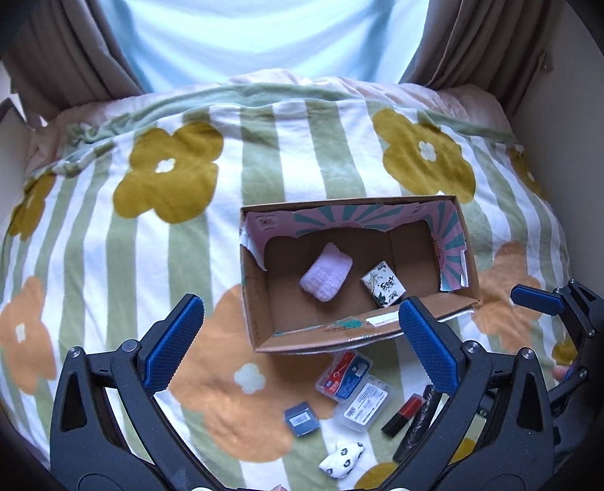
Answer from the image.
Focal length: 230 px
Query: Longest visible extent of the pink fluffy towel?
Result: approximately 7.6cm
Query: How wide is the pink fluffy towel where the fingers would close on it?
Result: approximately 5.1cm
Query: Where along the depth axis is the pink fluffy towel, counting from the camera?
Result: approximately 32.8cm
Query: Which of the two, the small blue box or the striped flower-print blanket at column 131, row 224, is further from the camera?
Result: the striped flower-print blanket
